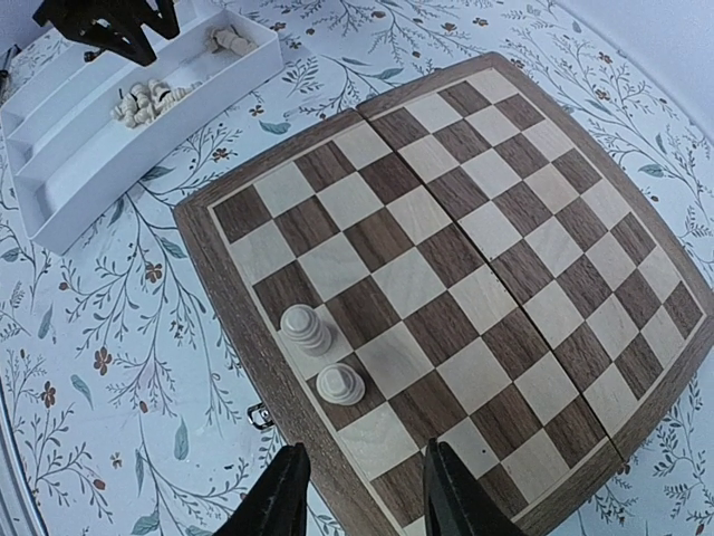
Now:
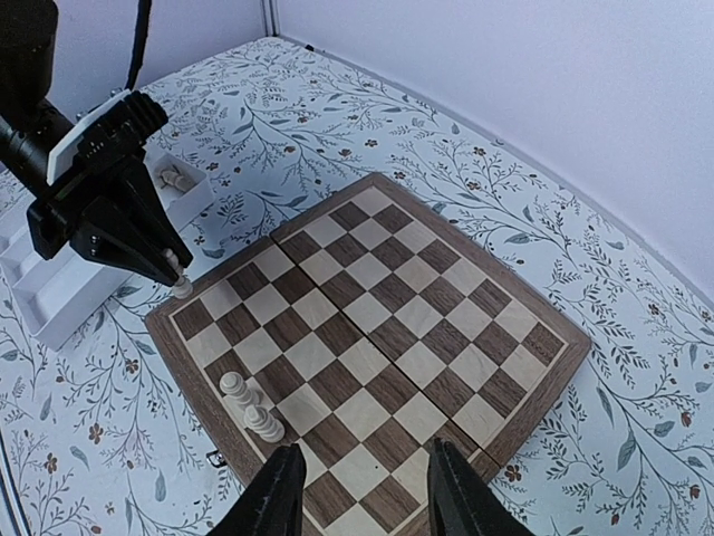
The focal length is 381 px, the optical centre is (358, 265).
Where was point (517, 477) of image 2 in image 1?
[625, 469]
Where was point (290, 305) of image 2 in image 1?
[384, 205]
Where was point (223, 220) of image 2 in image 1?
[290, 88]
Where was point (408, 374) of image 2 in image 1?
[539, 325]
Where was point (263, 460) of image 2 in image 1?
[330, 429]
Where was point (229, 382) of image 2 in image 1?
[297, 323]
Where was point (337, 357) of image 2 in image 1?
[447, 289]
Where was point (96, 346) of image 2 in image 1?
[110, 244]
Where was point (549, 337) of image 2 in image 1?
[690, 303]
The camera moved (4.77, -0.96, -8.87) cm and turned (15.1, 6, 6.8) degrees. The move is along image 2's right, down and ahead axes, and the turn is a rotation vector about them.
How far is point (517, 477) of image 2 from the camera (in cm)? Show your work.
Same point in image 1: (625, 469)
Lens distortion: too large to triangulate
Depth by eye ~ 24.6 cm
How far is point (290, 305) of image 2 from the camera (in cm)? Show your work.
Same point in image 1: (384, 205)
Lens distortion: small
Without the rotation = (384, 205) rotated by (-15.1, -6, -6.8) degrees = (343, 306)
Parallax in x = 343 - 290 = 53 px
Pixels from centre = 343 - 358 = -15 px
Depth = (focal length * move right - pixels from centre * move ahead) / parallax = (381 * 4.77 - (-15) * (-8.87)) / 53 = (1817.37 - 133.05) / 53 = 1684.32 / 53 = 31.8 cm
